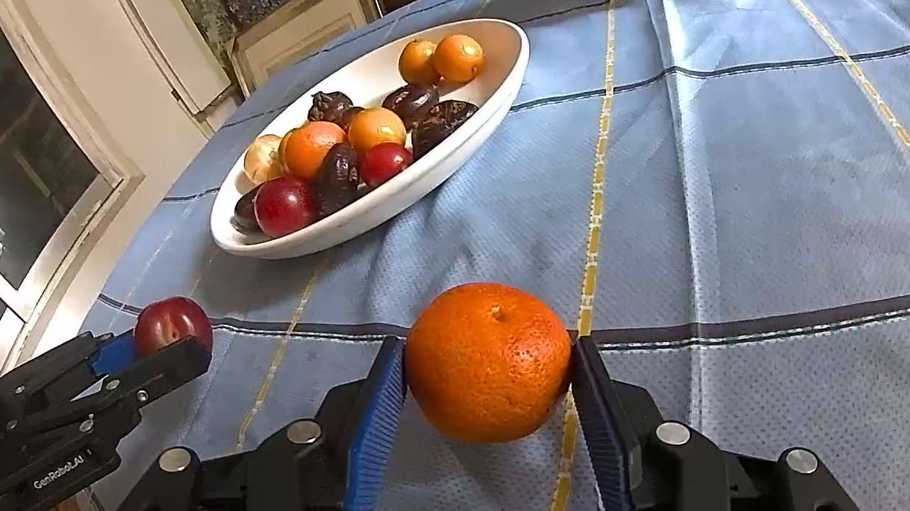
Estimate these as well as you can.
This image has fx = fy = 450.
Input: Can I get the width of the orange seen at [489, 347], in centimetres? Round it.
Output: 4
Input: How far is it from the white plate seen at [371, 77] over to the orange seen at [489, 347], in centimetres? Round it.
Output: 34
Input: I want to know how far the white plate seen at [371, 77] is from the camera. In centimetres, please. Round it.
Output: 38
